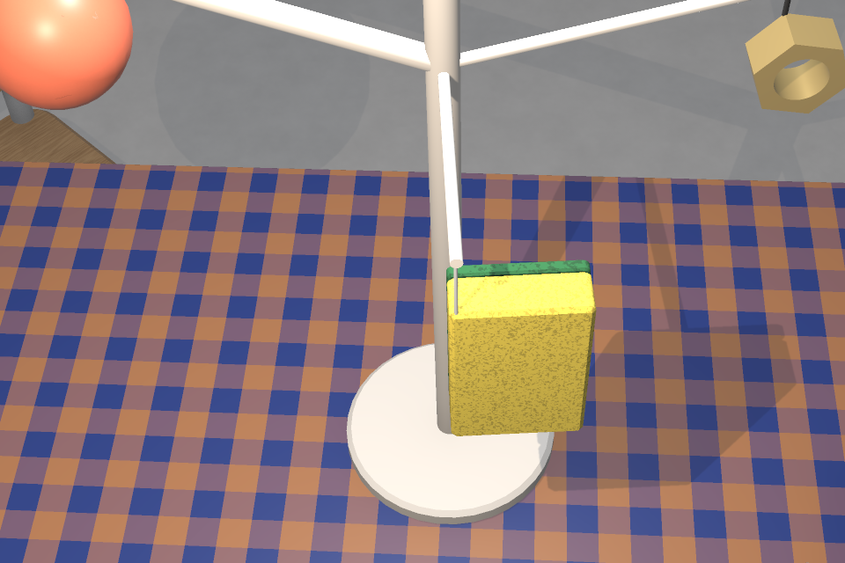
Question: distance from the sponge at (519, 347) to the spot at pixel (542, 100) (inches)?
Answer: Approximately 71.4in.

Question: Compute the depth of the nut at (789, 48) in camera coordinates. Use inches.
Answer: Approximately 23.9in.

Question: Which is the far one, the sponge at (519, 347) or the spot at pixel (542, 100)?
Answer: The spot at pixel (542, 100).

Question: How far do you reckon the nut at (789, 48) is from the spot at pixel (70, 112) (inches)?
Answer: Approximately 76.6in.

